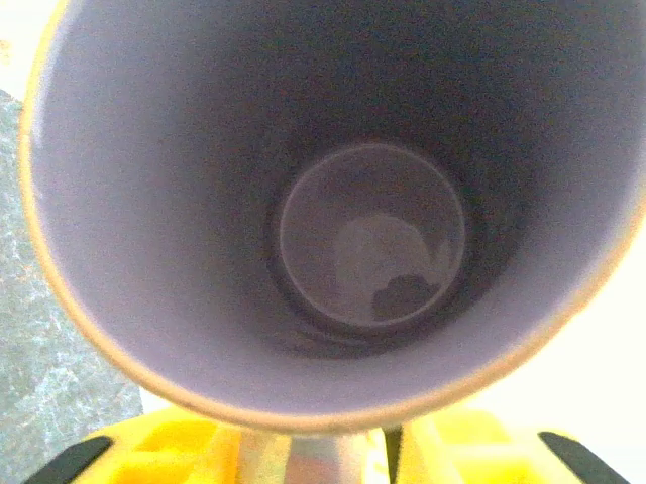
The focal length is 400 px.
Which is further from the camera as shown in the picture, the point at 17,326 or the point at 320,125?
the point at 17,326

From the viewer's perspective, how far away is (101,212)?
0.070 m

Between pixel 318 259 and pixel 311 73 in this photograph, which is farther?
pixel 318 259

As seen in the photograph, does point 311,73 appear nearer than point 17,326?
Yes

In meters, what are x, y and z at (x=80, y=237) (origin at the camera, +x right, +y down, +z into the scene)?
(-0.037, -0.001, 0.062)

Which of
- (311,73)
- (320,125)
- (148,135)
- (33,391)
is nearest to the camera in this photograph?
(148,135)

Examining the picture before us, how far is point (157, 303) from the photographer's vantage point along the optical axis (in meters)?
0.069

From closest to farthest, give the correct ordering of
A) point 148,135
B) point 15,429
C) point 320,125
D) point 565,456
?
point 565,456 → point 148,135 → point 320,125 → point 15,429

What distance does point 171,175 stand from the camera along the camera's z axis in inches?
3.63

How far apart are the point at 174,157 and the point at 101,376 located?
0.595m

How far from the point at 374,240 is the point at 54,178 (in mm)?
94

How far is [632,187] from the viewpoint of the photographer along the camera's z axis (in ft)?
0.137

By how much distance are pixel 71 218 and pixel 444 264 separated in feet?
0.326

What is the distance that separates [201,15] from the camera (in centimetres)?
7.7

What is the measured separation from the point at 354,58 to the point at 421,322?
7.7 centimetres

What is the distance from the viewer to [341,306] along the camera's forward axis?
131 mm

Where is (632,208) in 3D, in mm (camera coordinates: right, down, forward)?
(33, -4, 41)

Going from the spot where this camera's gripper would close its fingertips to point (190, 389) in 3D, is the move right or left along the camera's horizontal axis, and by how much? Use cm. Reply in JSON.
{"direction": "left", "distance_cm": 1.7}

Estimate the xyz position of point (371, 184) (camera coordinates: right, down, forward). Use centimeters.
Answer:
(1.8, -2.0, 13.5)

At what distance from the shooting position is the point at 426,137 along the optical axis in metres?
0.120

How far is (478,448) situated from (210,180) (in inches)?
3.38

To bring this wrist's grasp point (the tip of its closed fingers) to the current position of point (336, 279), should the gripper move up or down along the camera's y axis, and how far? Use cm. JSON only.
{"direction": "up", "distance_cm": 2.2}

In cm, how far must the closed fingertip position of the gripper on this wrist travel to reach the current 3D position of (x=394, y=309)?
4.2

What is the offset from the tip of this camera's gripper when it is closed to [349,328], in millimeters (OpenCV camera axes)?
(9, -7, 34)

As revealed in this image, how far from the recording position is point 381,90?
0.369 ft

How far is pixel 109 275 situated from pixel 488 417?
0.223ft

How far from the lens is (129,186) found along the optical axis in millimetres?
79
